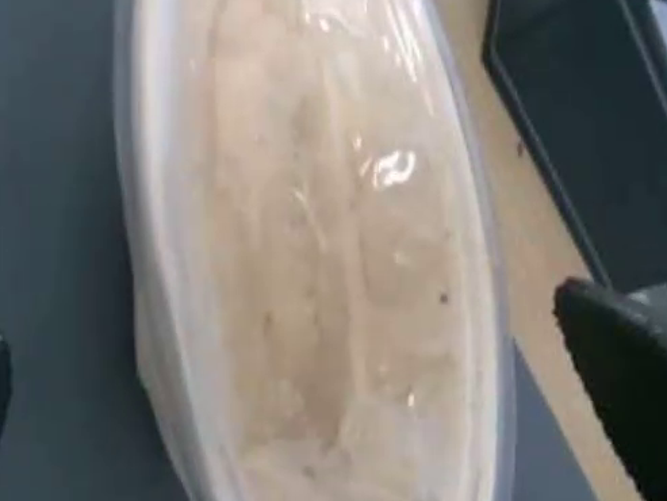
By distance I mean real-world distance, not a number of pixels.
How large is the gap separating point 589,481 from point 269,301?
1.046 feet

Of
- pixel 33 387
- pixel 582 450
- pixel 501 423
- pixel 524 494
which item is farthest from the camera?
pixel 582 450

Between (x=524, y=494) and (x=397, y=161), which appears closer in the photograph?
(x=397, y=161)

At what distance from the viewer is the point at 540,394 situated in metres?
0.428

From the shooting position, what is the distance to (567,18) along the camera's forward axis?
0.447 meters

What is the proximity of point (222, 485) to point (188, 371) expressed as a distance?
19mm

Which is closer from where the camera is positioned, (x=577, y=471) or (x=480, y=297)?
(x=480, y=297)

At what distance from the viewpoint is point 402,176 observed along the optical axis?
0.236 meters

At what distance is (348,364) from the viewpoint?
0.716 ft

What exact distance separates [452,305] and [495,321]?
0.045ft

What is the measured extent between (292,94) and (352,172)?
29 mm

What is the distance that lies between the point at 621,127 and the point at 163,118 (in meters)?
0.412

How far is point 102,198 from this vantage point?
0.194 metres

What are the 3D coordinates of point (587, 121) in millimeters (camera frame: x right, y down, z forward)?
(169, -65, 480)

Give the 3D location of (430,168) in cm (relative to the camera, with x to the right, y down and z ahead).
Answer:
(3.3, -2.1, 23.7)

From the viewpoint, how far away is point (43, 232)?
0.174 m

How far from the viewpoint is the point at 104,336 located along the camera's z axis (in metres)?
0.182

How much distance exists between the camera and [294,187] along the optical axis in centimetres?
22.4

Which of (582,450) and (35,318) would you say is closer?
(35,318)

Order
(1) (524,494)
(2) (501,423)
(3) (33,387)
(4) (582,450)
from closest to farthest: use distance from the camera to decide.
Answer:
1. (3) (33,387)
2. (2) (501,423)
3. (1) (524,494)
4. (4) (582,450)

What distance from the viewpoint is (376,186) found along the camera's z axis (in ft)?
0.772

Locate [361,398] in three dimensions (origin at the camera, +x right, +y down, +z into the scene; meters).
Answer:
(0.009, 0.036, 0.214)

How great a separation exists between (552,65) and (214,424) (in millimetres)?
388
